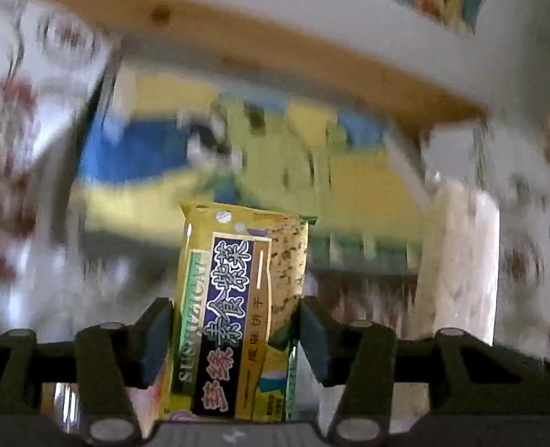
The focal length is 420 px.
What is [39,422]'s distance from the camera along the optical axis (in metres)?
0.06

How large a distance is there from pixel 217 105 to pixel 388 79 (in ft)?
0.75

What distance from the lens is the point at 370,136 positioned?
0.52m

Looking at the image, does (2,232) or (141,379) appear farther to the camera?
(2,232)

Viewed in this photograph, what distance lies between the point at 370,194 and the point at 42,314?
0.34m

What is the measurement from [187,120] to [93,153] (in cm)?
13.8

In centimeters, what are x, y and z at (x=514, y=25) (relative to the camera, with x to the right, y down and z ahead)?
(41.0, -32.2, 56.3)

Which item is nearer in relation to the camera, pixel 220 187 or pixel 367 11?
pixel 220 187

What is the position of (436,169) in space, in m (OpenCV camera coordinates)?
(0.197, -0.064, 0.478)

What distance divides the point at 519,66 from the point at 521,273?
432 mm

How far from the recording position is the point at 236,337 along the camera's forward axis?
13.9 centimetres

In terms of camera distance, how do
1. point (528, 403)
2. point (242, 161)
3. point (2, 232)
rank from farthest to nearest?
point (242, 161)
point (2, 232)
point (528, 403)

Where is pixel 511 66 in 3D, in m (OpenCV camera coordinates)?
(0.417, -0.265, 0.609)

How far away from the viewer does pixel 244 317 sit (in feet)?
0.46

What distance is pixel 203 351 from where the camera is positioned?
0.14 metres

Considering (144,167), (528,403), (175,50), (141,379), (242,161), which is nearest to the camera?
(528,403)

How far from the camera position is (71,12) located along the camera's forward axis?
0.36 meters

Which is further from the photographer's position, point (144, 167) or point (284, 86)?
point (284, 86)

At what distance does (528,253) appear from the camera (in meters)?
0.39

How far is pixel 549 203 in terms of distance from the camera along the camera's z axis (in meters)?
0.40

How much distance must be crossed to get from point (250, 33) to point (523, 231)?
377mm

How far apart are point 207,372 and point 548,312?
0.36 metres

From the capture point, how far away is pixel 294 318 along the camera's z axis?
0.470 ft
